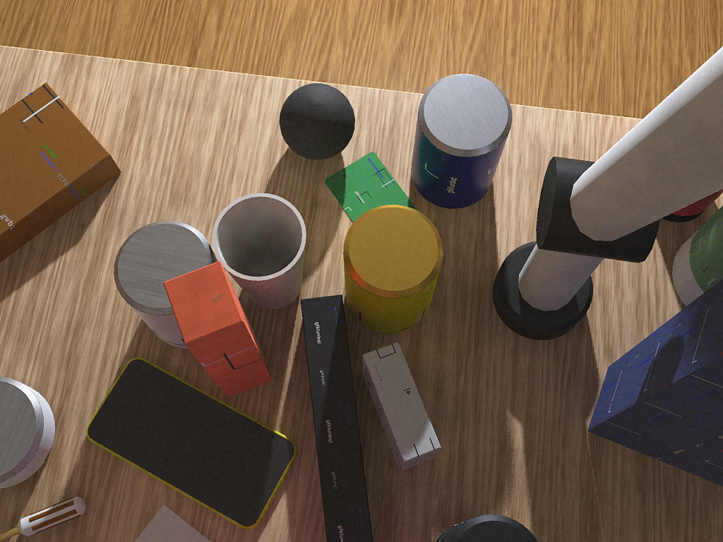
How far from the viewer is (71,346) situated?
70.3 centimetres

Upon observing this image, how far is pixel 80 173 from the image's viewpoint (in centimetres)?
71.6

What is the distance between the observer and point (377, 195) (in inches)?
29.42

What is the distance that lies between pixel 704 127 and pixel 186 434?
49.2 centimetres

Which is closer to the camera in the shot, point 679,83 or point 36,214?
point 36,214

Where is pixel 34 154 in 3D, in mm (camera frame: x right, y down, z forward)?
(-283, -101, 722)

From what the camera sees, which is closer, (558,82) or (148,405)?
(148,405)

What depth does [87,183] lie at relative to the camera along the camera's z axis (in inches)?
28.74

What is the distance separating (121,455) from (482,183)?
0.37 metres

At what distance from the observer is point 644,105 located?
158.4 centimetres

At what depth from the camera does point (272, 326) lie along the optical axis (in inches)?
27.90

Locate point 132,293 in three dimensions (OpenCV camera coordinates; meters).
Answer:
(-0.166, 0.016, 0.603)

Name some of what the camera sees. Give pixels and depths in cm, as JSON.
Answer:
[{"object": "ball", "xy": [317, 121], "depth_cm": 70.2}]

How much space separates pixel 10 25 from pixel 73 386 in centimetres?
120.3

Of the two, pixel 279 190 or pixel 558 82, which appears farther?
pixel 558 82

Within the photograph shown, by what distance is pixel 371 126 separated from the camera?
0.77 meters

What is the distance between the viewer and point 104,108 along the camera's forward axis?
777 millimetres

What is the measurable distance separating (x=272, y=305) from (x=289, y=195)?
110mm
